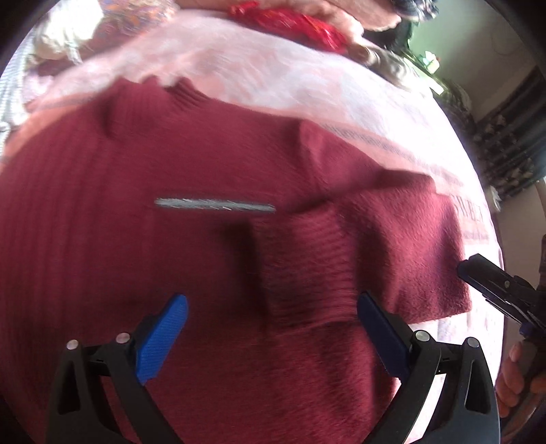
* **the point at (263, 155) camera distance:** 16 centimetres
* **the point at (157, 393) observed depth:** 9 centimetres
* **farther of the point at (391, 93) and the point at (194, 278):** the point at (391, 93)
* **measured depth of the point at (313, 144):** 18 centimetres
* **depth of the point at (304, 231):** 14 centimetres
